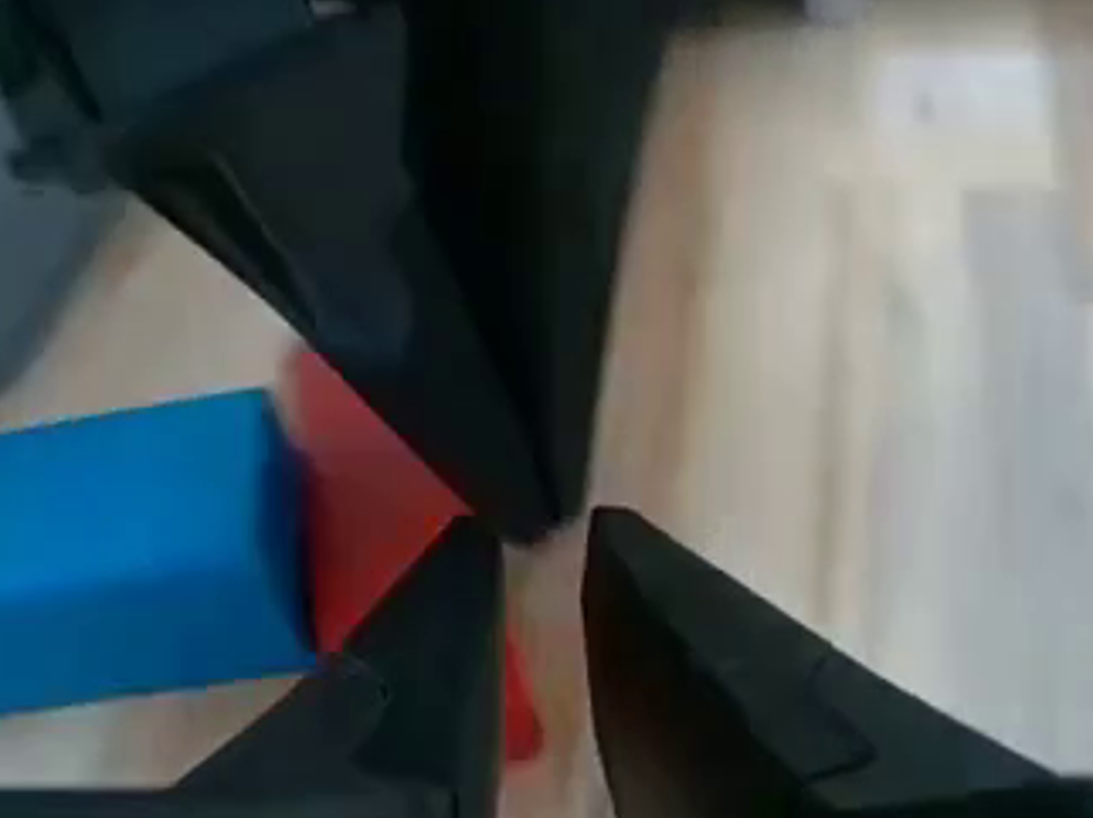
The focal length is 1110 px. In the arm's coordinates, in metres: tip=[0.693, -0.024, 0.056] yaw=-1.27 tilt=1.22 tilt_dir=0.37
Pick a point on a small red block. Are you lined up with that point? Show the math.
Small red block: at (368, 531)
Where the gripper would land, going straight down: (587, 778)
Gap right in the image ≈ -0.029 m
Gap up in the image ≈ 0.041 m
Image right, in the arm's axes = (cos(yaw), sin(yaw)) = (cos(-1.27), sin(-1.27)) = (0.296, -0.955)
Image up, in the arm's axes = (-sin(yaw), cos(yaw)) = (0.955, 0.296)
Move = gap right × image right + gap up × image up = -0.029 × (0.296, -0.955) + 0.041 × (0.955, 0.296) = (0.031, 0.040) m
Target = tip + move = (0.693, -0.024) + (0.031, 0.040) = (0.724, 0.016) m
Length of the move = √(0.031² + 0.040²) = 0.051 m
Lined up (within 0.02 m)? 0.051 ≥ 0.02, so no
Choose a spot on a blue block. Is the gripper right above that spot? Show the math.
Blue block: at (69, 571)
Where the gripper would land, going straight down: (587, 778)
Gap right in the image ≈ -0.062 m
Gap up in the image ≈ 0.019 m
Image right, in the arm's axes = (cos(yaw), sin(yaw)) = (cos(-1.27), sin(-1.27)) = (0.296, -0.955)
Image up, in the arm's axes = (-sin(yaw), cos(yaw)) = (0.955, 0.296)
Move = gap right × image right + gap up × image up = -0.062 × (0.296, -0.955) + 0.019 × (0.955, 0.296) = (0.000, 0.065) m
Target = tip + move = (0.693, -0.024) + (0.000, 0.065) = (0.693, 0.041) m
Length of the move = √(0.000² + 0.065²) = 0.065 m
Lined up (within 0.02 m)? 0.065 ≥ 0.02, so no
